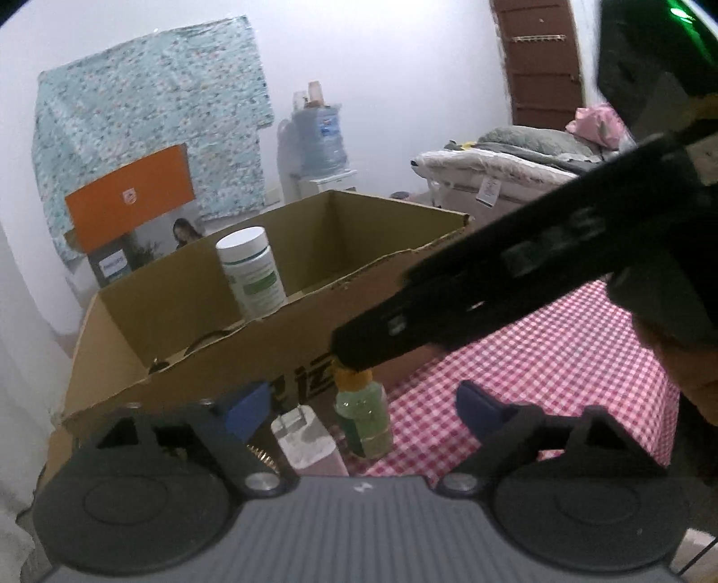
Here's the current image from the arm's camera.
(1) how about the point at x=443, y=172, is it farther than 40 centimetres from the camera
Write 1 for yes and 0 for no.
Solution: 1
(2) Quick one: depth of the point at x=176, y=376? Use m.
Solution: 0.149 metres
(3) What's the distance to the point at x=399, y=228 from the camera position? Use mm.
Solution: 321 millimetres
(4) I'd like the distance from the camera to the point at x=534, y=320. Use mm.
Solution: 283 millimetres
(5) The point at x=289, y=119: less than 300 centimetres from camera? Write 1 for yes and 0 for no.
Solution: 1
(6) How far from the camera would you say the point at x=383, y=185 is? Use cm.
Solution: 208.0 centimetres
